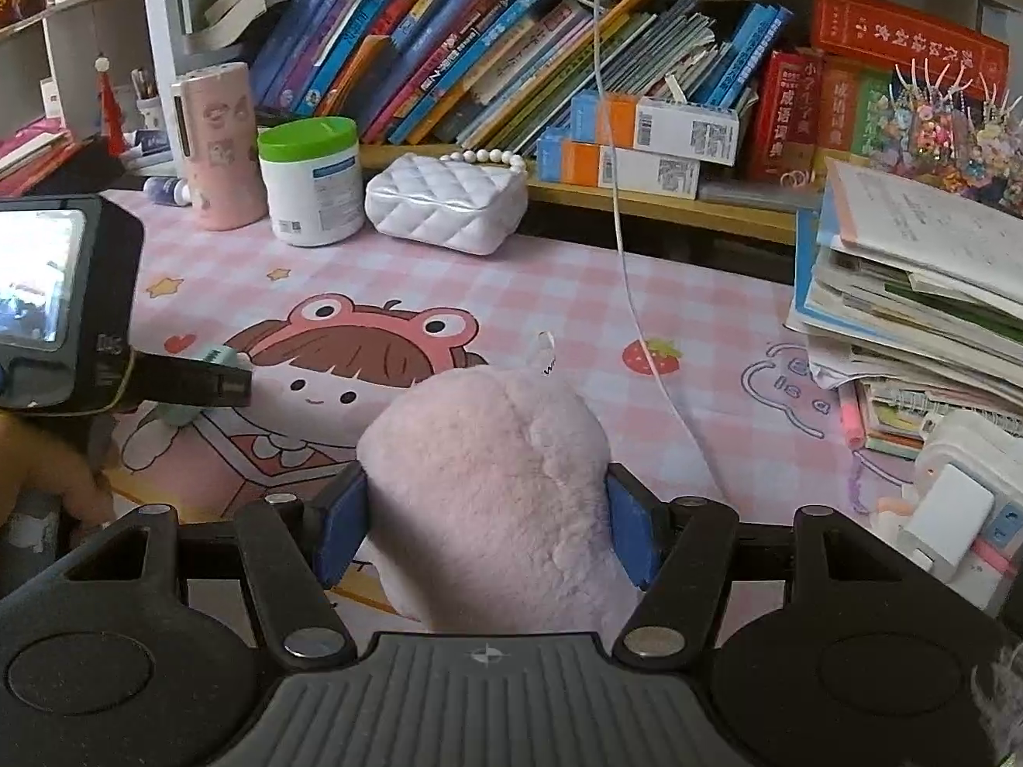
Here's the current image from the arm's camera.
(1) Which is at less depth: the pink plush toy at x=484, y=463 or the white quilted pouch at x=449, y=204?
Solution: The pink plush toy.
(2) I'd like the real length of the white quilted pouch at x=449, y=204, please.
Solution: 135 mm.
(3) What is the true 3D distance from the pink plush toy at x=484, y=463 to the white quilted pouch at x=449, y=204?
Solution: 356 mm.
